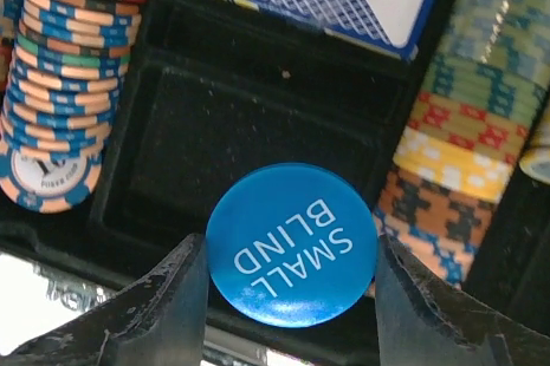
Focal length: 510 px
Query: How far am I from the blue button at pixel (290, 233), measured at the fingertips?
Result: 0.9 cm
